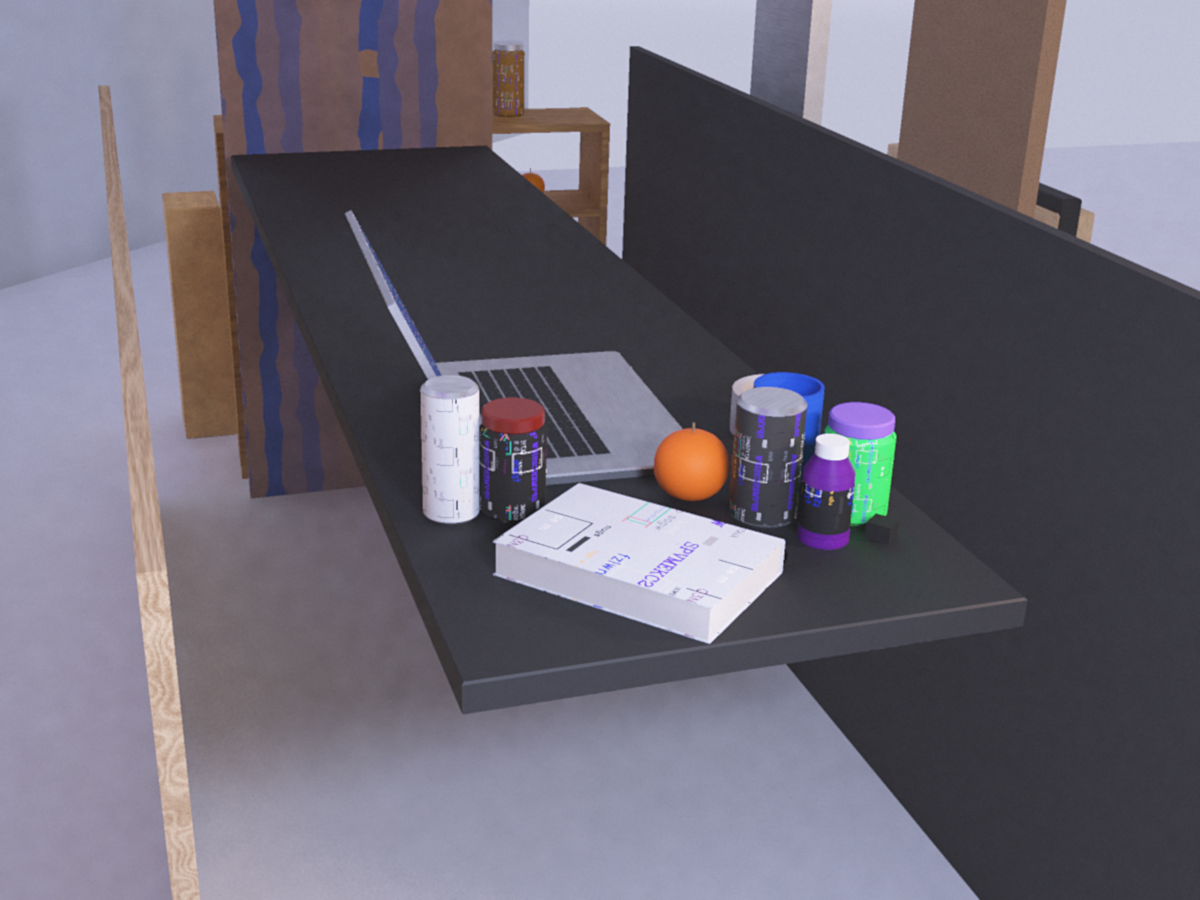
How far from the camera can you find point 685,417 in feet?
5.36

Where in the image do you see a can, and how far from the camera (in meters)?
(450, 449), 1.334 meters

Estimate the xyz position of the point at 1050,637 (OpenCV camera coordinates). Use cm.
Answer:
(54.9, 22.9, 177.2)

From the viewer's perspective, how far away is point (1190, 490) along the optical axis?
1.51 m

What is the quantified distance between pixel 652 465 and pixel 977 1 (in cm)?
187.3

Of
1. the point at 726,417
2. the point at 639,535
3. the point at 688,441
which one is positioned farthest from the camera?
the point at 726,417

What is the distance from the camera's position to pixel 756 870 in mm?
2036

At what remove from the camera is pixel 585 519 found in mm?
1314

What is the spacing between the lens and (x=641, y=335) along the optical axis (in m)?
1.89

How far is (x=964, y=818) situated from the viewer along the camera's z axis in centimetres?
201.0

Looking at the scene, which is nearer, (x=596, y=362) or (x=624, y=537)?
(x=624, y=537)

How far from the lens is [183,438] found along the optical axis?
3362 mm

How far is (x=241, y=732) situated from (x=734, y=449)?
1.24 m

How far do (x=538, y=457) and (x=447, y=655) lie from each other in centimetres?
25.6

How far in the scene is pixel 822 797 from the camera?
2.19 m

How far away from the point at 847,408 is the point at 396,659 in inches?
52.47

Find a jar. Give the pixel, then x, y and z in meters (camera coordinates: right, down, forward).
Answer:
(867, 454), at (0.250, 0.004, 1.357)

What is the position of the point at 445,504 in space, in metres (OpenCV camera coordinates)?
(-0.144, 0.051, 1.357)
